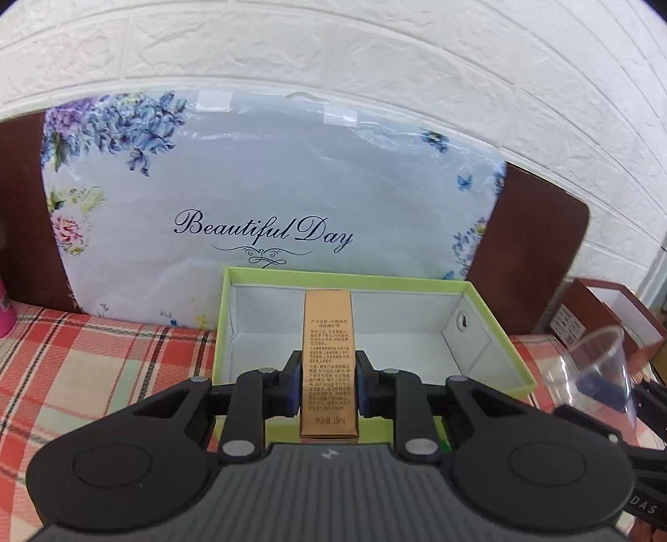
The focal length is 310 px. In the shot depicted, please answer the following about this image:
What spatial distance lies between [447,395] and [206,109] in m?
0.259

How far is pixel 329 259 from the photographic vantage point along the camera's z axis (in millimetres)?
315

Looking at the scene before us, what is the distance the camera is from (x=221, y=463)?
5.6 cm

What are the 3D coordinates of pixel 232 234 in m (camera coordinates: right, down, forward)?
(-0.092, -0.046, 0.284)

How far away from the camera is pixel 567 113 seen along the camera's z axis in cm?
26.1

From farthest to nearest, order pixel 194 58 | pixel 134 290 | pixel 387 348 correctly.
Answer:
1. pixel 387 348
2. pixel 134 290
3. pixel 194 58

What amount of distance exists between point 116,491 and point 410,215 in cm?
30.6

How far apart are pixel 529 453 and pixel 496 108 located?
1.106 ft

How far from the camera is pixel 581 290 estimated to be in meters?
0.397

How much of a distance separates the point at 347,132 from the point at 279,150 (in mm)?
60

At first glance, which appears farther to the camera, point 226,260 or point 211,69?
point 226,260

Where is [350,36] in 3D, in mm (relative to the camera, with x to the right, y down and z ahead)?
(19, -218, 211)

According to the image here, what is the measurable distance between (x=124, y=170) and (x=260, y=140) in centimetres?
13.2

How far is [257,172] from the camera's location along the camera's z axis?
0.829ft

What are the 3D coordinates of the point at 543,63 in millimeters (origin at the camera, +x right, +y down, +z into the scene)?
(248, -253, 223)

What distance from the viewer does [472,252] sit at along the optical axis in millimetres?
336

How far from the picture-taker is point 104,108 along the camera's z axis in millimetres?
190

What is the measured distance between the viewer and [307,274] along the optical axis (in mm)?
307

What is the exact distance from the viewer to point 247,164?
248 millimetres

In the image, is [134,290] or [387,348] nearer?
[134,290]

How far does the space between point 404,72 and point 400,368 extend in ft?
1.037

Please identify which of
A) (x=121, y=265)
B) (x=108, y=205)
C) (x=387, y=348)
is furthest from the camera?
(x=387, y=348)
